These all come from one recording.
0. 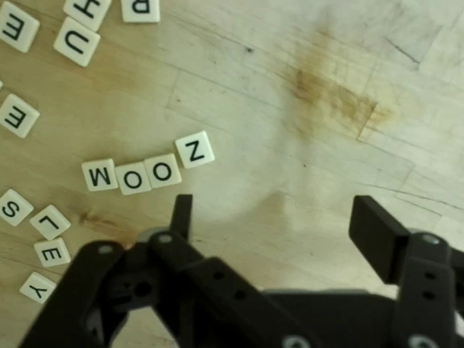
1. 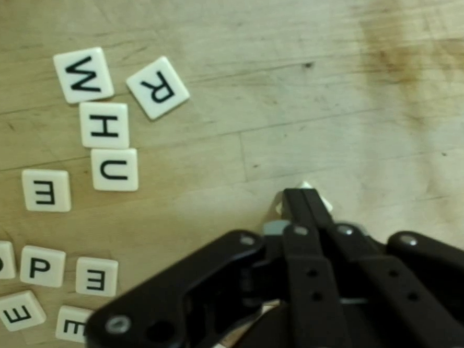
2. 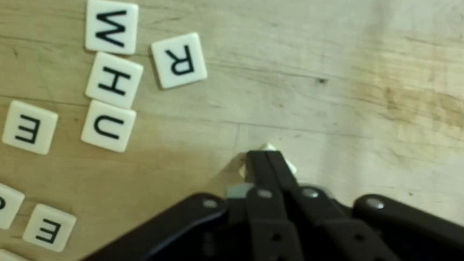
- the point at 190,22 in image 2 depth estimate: 6 inches
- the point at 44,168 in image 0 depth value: 8 inches
